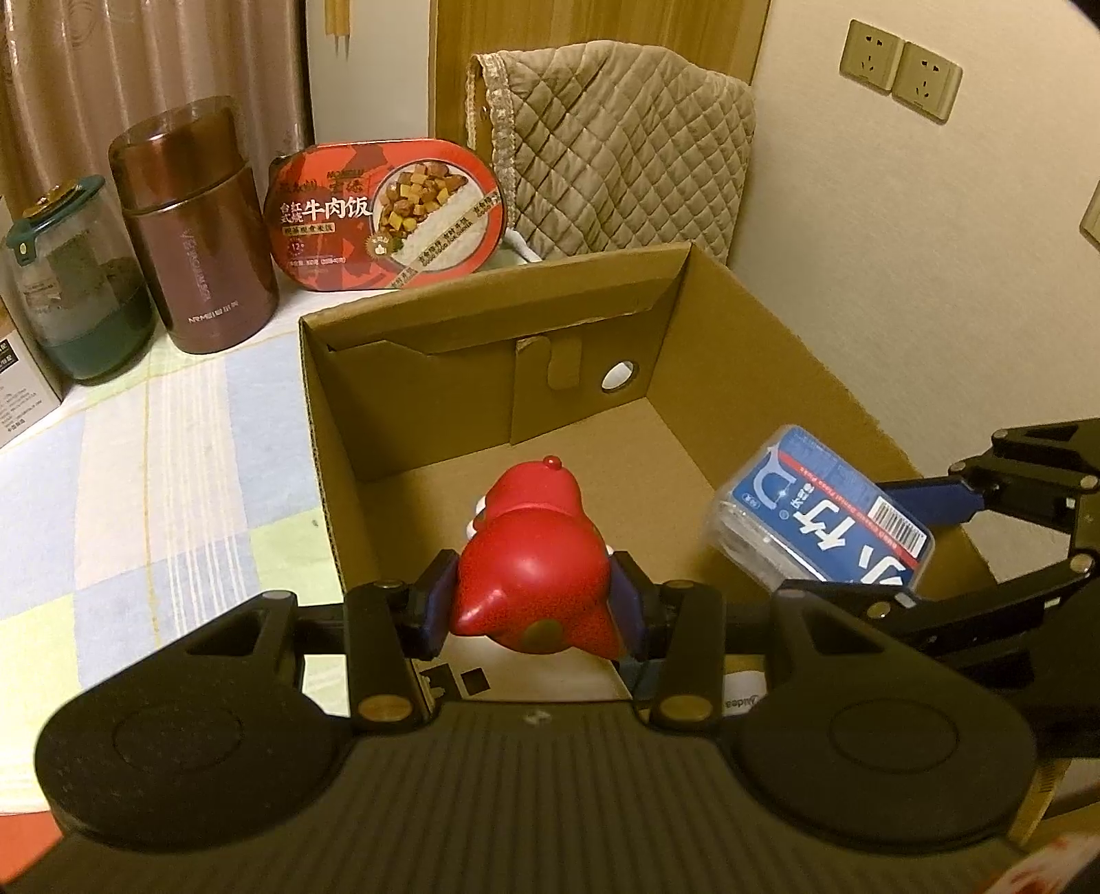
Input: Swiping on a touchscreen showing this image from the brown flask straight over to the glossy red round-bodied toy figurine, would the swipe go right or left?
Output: Right.
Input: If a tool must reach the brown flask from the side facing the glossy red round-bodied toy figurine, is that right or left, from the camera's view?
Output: Right.
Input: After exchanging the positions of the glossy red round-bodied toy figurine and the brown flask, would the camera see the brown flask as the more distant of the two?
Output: No.
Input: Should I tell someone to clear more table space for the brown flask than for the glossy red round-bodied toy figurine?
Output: Yes.
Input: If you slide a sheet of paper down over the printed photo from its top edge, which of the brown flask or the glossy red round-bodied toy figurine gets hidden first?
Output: The brown flask.
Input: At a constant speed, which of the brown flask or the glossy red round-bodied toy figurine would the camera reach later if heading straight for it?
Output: The brown flask.
